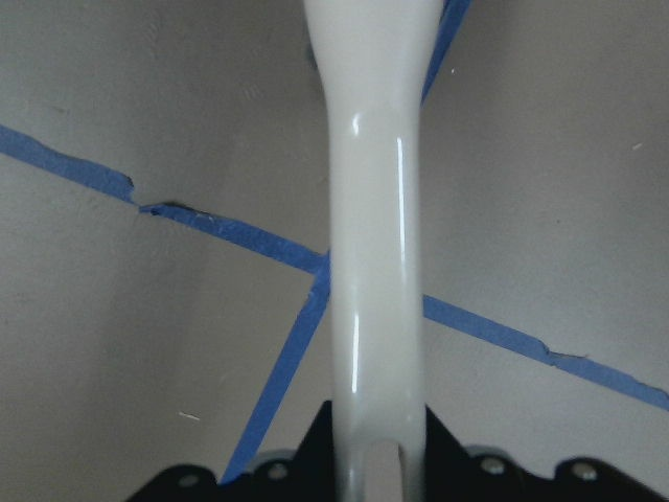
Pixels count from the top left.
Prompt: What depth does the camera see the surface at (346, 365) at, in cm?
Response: Approximately 12.7 cm.

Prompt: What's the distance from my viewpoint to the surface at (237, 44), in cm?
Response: Approximately 17.1 cm.

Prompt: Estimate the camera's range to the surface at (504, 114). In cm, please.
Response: Approximately 18.6 cm.

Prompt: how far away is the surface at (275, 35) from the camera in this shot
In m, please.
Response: Approximately 0.171 m.

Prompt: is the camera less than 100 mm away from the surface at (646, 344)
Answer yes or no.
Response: No.

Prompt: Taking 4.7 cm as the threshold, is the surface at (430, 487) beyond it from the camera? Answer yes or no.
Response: Yes.

